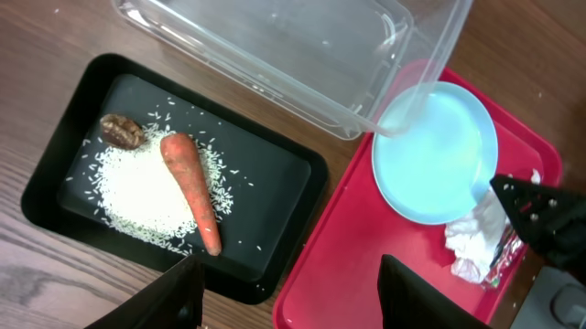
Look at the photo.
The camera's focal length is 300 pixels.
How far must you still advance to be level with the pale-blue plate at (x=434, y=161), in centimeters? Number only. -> 29.1
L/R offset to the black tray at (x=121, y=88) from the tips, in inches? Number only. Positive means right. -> -7.5
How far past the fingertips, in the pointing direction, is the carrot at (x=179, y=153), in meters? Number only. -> 0.206
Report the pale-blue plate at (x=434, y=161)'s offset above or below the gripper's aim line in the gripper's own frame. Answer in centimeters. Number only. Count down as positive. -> 9.9
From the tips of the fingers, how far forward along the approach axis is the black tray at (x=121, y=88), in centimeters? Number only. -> 25.8
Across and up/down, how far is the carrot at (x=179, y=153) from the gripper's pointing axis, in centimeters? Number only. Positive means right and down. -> -11.6, 5.1
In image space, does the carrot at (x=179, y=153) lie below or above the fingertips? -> above
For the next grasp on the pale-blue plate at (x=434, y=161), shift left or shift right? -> right
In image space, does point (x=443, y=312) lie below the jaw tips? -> yes
